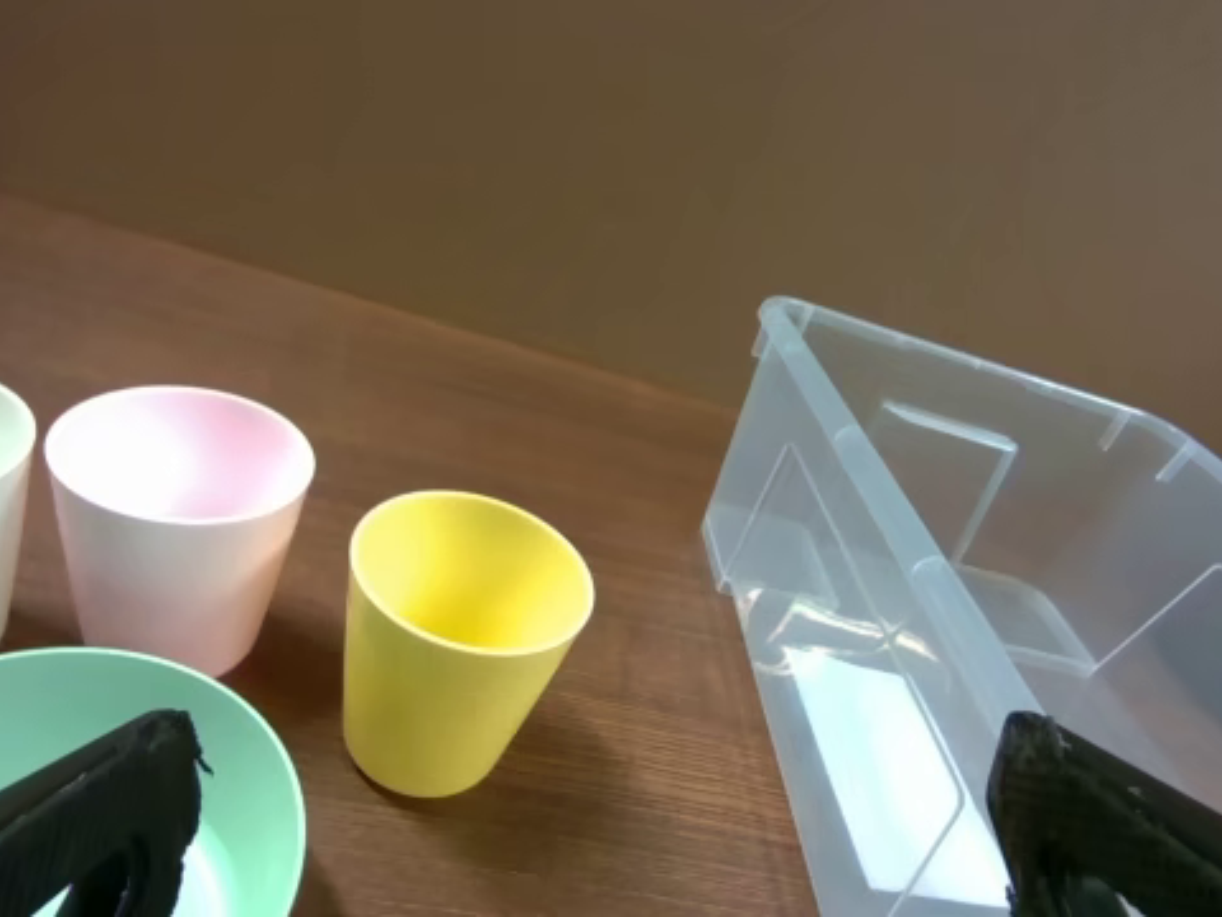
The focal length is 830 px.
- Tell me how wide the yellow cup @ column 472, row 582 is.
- 6.6cm
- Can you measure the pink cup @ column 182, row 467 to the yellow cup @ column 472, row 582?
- 11.2cm
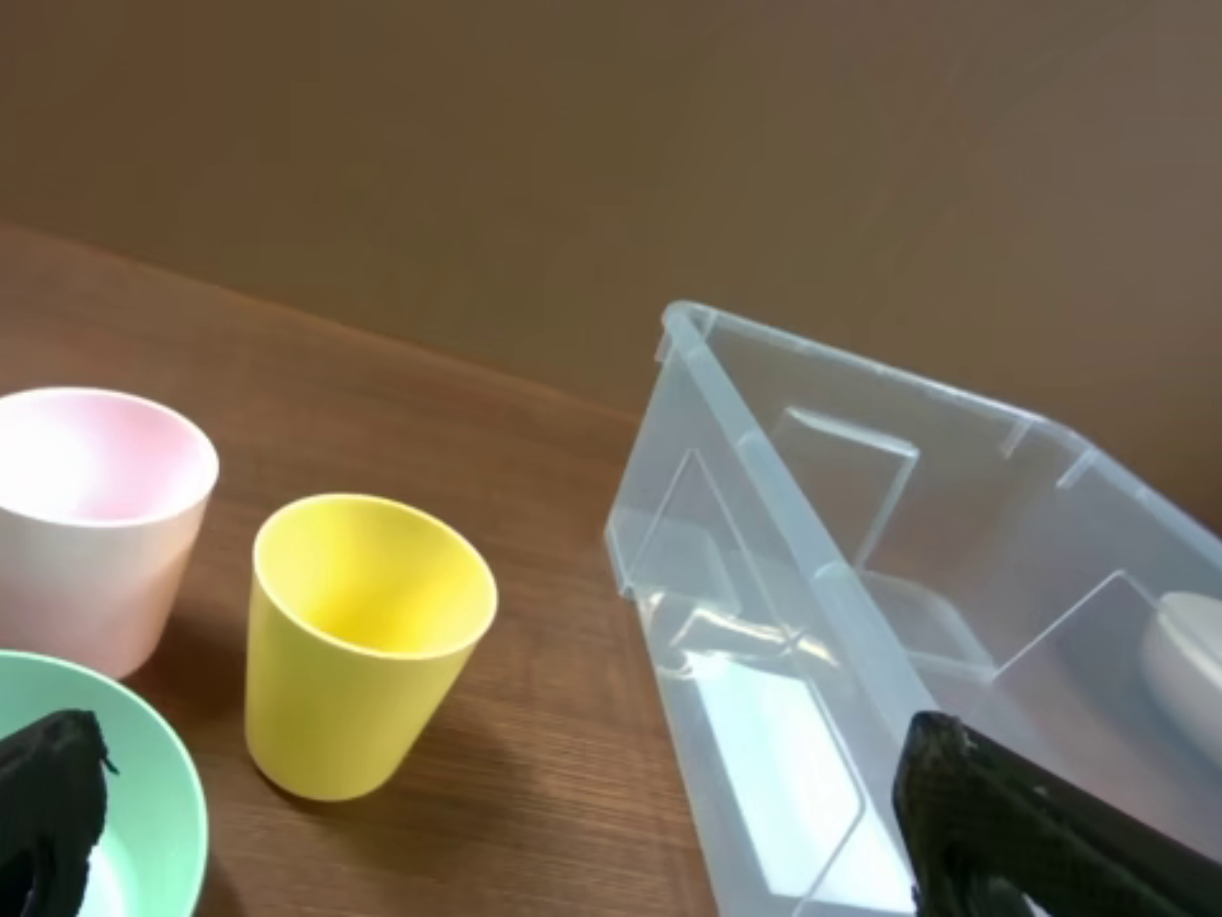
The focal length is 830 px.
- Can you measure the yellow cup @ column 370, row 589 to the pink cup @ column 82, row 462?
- 11.2cm
